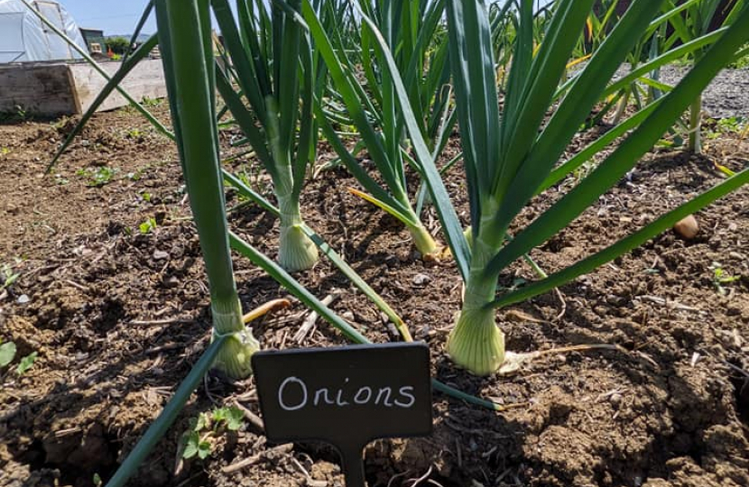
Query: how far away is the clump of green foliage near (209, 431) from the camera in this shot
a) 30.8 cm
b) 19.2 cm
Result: a) 30.8 cm
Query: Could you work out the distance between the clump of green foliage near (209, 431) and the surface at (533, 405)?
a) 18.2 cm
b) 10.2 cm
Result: a) 18.2 cm
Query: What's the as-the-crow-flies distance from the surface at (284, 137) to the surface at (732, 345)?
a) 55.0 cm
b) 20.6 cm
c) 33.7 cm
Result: c) 33.7 cm
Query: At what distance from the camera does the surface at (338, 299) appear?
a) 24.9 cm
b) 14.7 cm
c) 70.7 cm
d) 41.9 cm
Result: d) 41.9 cm
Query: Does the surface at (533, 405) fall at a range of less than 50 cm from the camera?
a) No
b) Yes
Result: b) Yes
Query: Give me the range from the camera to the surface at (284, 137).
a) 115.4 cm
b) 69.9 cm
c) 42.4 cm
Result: c) 42.4 cm
